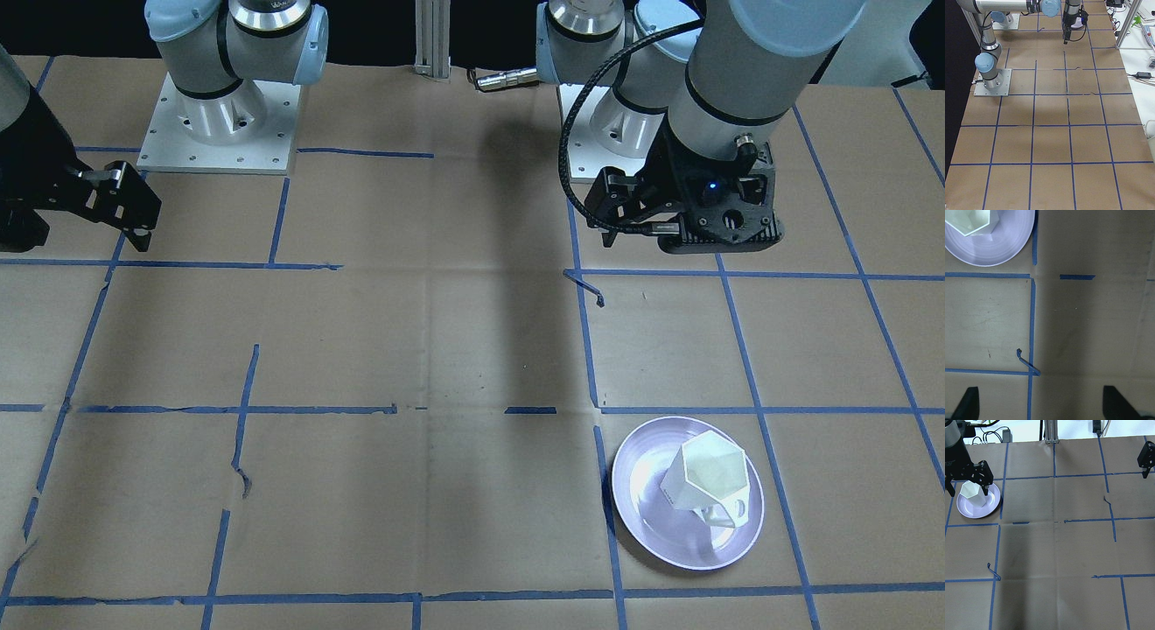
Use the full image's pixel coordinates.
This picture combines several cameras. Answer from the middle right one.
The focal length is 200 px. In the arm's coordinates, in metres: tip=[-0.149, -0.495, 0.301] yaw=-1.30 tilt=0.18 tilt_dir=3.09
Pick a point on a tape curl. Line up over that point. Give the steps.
Tape curl: pixel (1027, 363)
Where the gripper would land: (1039, 303)
Offset right in the image: about -0.029 m
Offset up in the image: about -0.150 m
Image right, in the arm's axes = (cos(yaw), sin(yaw)) = (cos(-1.30), sin(-1.30)) = (0.267, -0.964)
Image up, in the arm's axes = (-sin(yaw), cos(yaw)) = (0.964, 0.267)
Move = offset right * image right + offset up * image up = -0.029 * (0.267, -0.964) + (-0.150) * (0.964, 0.267) = (-0.152, -0.012) m
New position = tip + move = (-0.149, -0.495) + (-0.152, -0.012) = (-0.301, -0.507) m
Distance to move = sqrt((-0.152)^2 + (-0.012)^2) = 0.152 m
Lined up already (within 0.02 m)? 0.152 >= 0.02, so no
